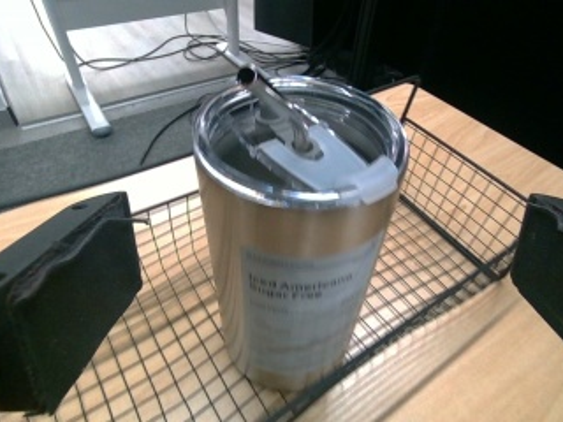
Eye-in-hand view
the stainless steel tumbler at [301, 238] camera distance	5in
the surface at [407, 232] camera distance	14in
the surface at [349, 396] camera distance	10in
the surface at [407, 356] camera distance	11in
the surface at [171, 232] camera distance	13in
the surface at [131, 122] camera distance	58in
